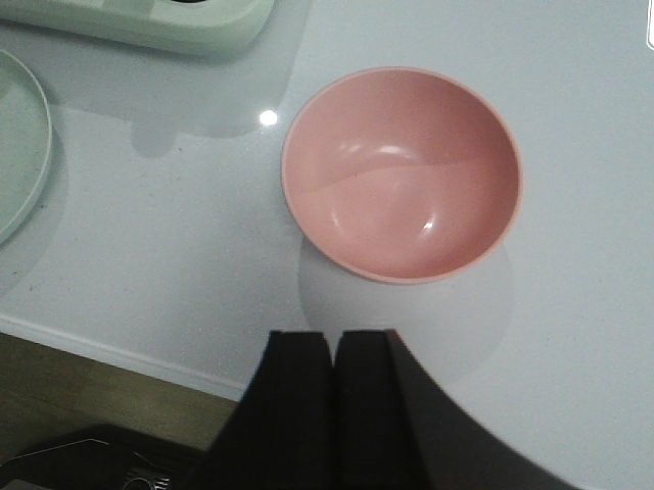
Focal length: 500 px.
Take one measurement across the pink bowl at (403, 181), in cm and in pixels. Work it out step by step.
Actual size: about 13.3 cm
Edges: (282, 175), (520, 175)
Size in the image = 520 - 282 = 238 px
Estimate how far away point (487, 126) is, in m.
0.302
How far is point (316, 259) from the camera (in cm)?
32.7
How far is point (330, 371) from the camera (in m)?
0.101
